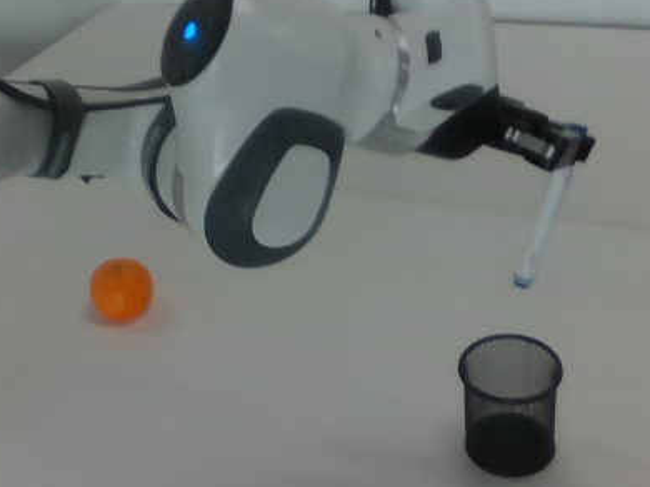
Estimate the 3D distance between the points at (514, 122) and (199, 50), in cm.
24.8
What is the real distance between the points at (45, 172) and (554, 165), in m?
0.352
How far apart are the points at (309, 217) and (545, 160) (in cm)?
18.7
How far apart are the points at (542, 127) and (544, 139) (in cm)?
3.3
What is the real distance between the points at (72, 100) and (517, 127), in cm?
30.7
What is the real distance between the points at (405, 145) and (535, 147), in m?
0.100
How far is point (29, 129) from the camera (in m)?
0.649
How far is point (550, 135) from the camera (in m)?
0.704
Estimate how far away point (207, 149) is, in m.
0.614
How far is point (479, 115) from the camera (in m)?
0.692
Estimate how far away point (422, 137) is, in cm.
67.3
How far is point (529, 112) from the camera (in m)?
0.735
